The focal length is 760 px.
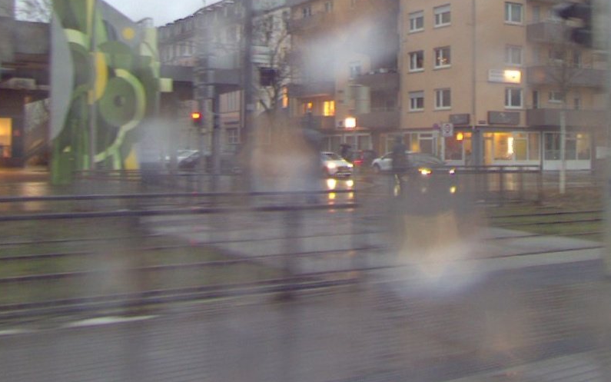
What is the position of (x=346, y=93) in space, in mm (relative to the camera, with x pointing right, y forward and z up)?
(1133, 20949, 2624)

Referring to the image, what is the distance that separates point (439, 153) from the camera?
52.2m

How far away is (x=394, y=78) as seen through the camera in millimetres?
55364

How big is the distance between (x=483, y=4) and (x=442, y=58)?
4548mm

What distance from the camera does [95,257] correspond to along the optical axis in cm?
963

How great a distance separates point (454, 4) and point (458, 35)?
2.11 meters

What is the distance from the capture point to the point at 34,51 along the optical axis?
3325 cm

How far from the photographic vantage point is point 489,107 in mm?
51201

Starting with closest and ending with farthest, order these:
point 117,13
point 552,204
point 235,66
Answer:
point 235,66 < point 552,204 < point 117,13

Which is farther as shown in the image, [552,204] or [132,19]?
[132,19]

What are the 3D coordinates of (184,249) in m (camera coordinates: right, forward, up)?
(-1.62, 10.22, -0.74)

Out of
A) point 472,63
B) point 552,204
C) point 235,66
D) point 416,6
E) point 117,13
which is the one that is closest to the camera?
point 235,66

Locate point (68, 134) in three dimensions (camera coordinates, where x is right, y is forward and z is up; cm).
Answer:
(-1029, 3281, 241)

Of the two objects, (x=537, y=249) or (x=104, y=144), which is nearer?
(x=537, y=249)

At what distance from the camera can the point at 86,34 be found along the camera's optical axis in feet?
108

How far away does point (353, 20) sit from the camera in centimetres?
6011

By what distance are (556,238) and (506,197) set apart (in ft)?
26.0

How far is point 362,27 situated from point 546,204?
1681 inches

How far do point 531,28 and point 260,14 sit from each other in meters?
39.1

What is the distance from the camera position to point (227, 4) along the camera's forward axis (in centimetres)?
1516

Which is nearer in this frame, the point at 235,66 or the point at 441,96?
the point at 235,66

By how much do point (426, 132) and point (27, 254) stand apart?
41.1 metres

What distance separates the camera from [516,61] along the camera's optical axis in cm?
5073
